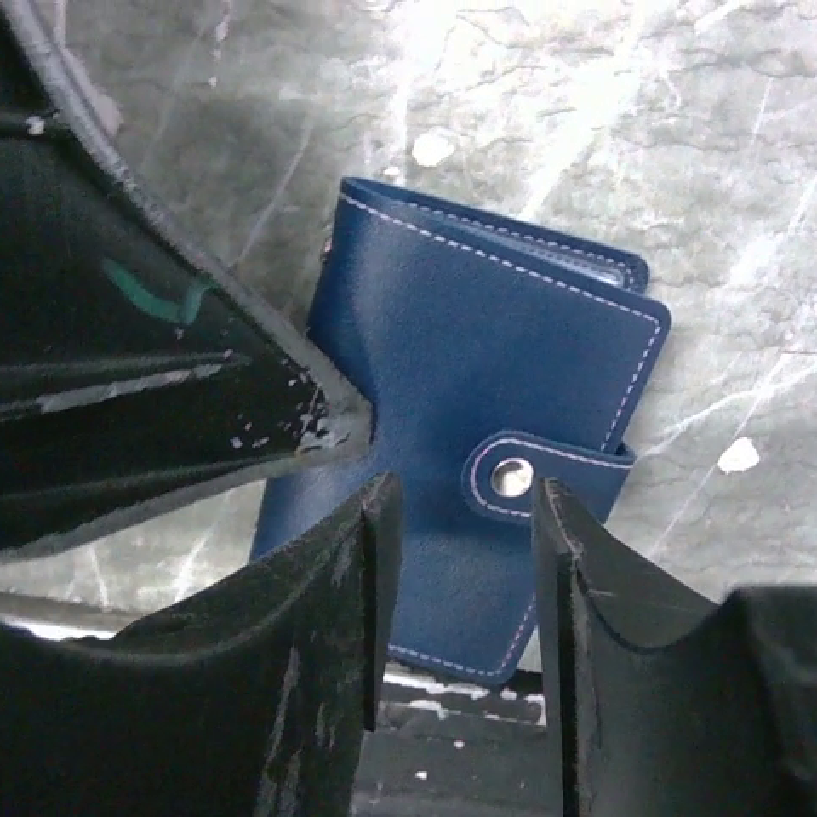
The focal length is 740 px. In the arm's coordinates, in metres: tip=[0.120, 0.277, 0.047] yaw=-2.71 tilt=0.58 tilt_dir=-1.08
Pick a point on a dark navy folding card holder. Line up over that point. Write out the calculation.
Dark navy folding card holder: at (489, 324)
Going straight down, the gripper lands at: (473, 462)
Gap right in the picture ≈ 0.003 m
Gap up in the picture ≈ 0.031 m
Picture right, in the arm's axes = (cos(yaw), sin(yaw)) = (cos(-2.71), sin(-2.71)) = (-0.908, -0.418)
Picture up, in the arm's axes = (-sin(yaw), cos(yaw)) = (0.418, -0.908)
Move = gap right * picture right + gap up * picture up = 0.003 * (-0.908, -0.418) + 0.031 * (0.418, -0.908) = (0.010, -0.029) m
Target = tip + move = (0.120, 0.277) + (0.010, -0.029) = (0.130, 0.248) m
Length of the move = sqrt(0.010^2 + (-0.029)^2) = 0.031 m
Already lined up (within 0.02 m)? 0.031 >= 0.02, so no
